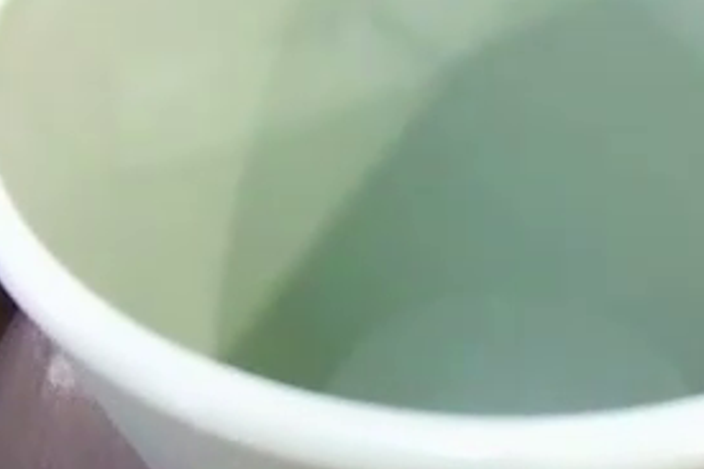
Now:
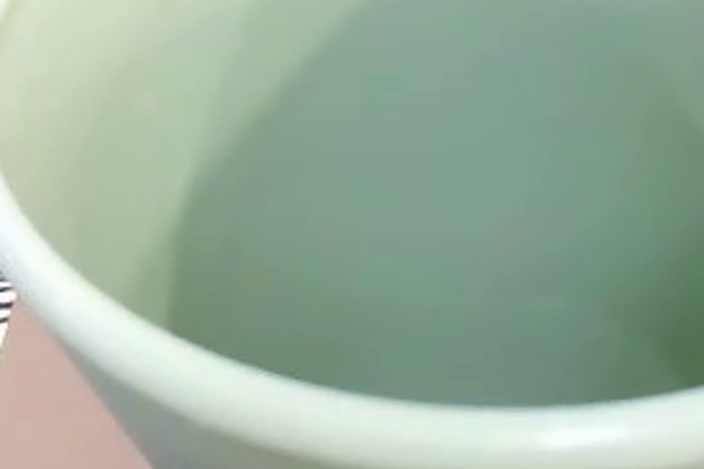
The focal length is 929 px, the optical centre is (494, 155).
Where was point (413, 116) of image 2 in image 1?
out of view
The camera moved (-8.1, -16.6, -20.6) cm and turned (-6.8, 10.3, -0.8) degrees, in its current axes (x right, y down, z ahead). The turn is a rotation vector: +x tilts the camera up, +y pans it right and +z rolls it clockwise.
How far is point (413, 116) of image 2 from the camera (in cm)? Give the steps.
In image 1: out of view, so can't triangulate
Estimated depth ≈ 13.0 cm
